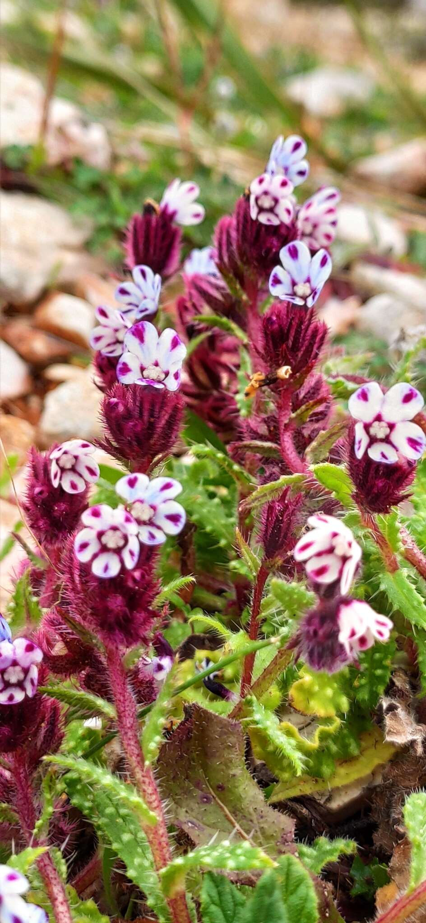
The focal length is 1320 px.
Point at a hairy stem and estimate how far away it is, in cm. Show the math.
Pixel: (253, 629)
Endpoints: (243, 697), (262, 564)
Size in the image = sqrt((262 - 243)**2 + (697 - 564)**2) = 134 px
Actual size ~ 2.6 cm
Depth = focal length * actual size / size in the image = 1320 * 2.6 / 134 = 25.6 cm
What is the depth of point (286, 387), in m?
0.268
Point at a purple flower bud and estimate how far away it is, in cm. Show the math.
Pixel: (141, 423)
Endpoints: (111, 453), (172, 391)
Size in the image = sqrt((172 - 111)**2 + (453 - 391)**2) = 87 px
Actual size ~ 1.6 cm
Depth = focal length * actual size / size in the image = 1320 * 1.6 / 87 = 24.3 cm
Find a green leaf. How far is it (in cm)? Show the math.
Pixel: (214, 860)
Endpoints: (160, 875), (262, 850)
Size in the image = sqrt((262 - 160)**2 + (875 - 850)**2) = 105 px
Actual size ~ 1.7 cm
Depth = focal length * actual size / size in the image = 1320 * 1.7 / 105 = 21.4 cm
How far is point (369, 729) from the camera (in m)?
0.267
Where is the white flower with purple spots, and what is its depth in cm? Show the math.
Pixel: (329, 552)
Endpoints: (313, 515), (346, 592)
Size in the image = sqrt((346 - 313)**2 + (592 - 515)**2) = 84 px
Actual size ~ 1.4 cm
Depth = focal length * actual size / size in the image = 1320 * 1.4 / 84 = 22.0 cm
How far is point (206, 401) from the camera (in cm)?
33.3
